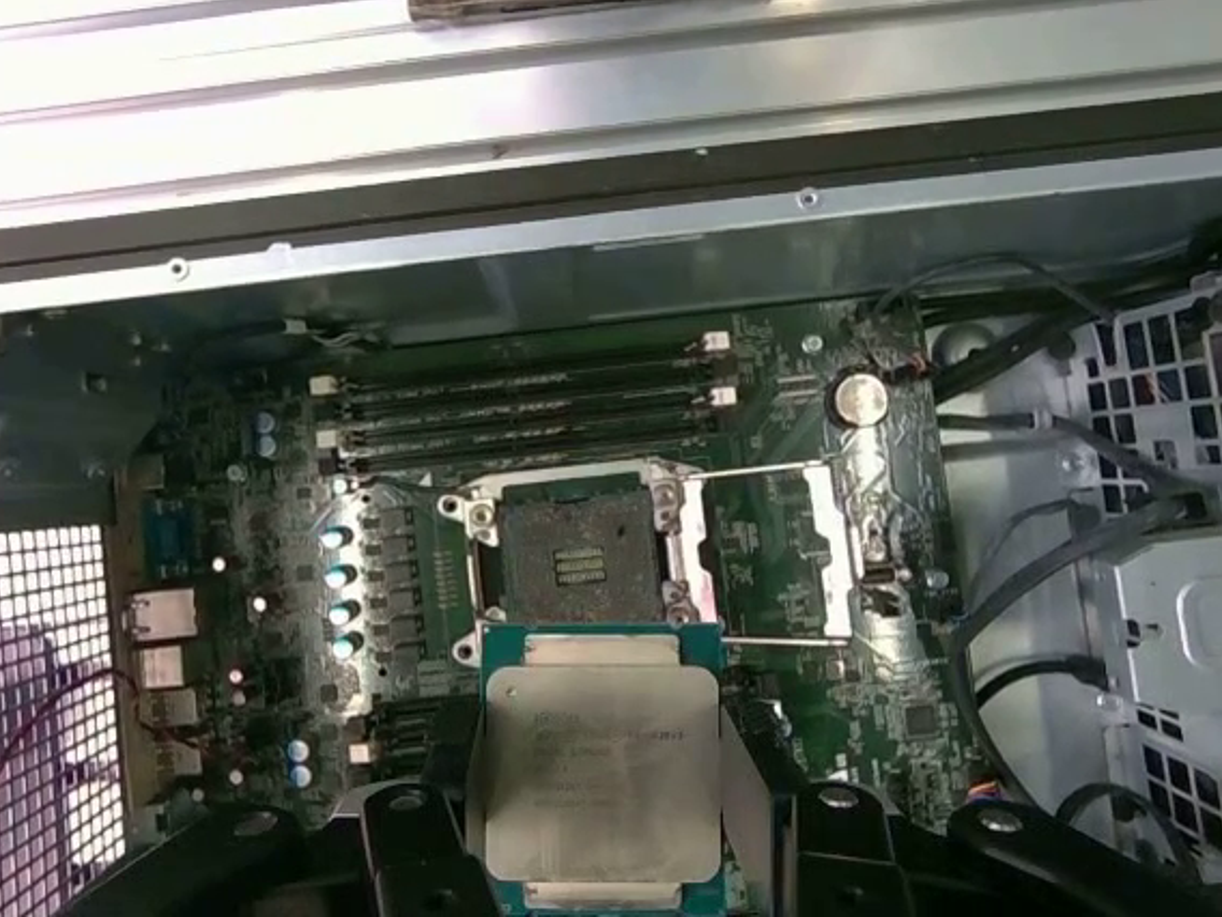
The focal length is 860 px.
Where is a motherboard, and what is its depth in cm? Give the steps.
Location: (351, 506)
Endpoints: (129, 625), (946, 559)
Span in pixels = √((946 - 129)² + (625 - 559)²) = 820 px
True span ≈ 30.1 cm
Depth = focal length · true span / span in pixels = 860 · 30.1 / 820 = 31.6 cm
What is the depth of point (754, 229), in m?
0.187
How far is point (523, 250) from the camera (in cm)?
18.5
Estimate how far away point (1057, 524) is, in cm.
33.6
